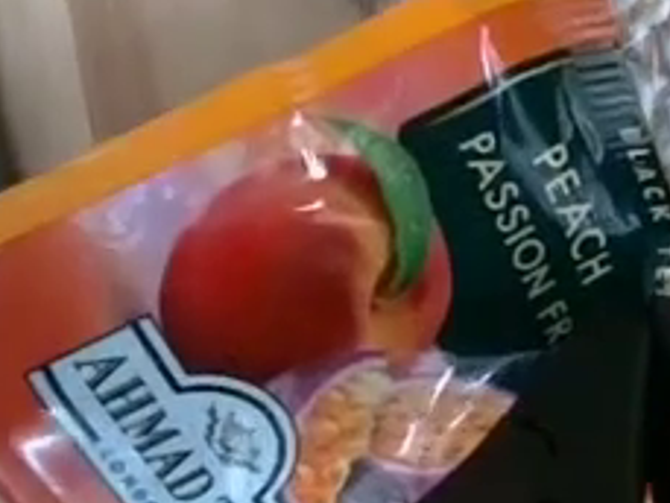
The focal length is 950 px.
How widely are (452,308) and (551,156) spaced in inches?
0.72

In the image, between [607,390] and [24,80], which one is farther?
[24,80]

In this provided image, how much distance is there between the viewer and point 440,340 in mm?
97

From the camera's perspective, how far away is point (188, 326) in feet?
0.325

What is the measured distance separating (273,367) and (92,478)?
0.021 meters

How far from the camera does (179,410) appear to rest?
0.334 ft

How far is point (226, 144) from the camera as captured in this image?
0.094 m

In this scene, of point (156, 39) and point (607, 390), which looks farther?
point (156, 39)

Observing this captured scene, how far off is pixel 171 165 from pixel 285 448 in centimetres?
3.1

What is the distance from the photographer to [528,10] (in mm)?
88

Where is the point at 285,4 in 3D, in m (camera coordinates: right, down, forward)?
(-0.005, -0.027, 0.104)

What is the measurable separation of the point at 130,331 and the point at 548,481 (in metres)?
0.050

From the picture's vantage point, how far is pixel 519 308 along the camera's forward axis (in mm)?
96

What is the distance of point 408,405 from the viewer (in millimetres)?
99

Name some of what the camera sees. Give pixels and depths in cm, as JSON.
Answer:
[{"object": "orange peach sachet", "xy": [285, 343], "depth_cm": 9.9}]

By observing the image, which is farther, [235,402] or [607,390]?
[235,402]

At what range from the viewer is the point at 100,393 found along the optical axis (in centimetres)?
10.2

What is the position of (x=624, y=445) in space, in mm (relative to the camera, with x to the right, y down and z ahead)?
(21, 14, 67)
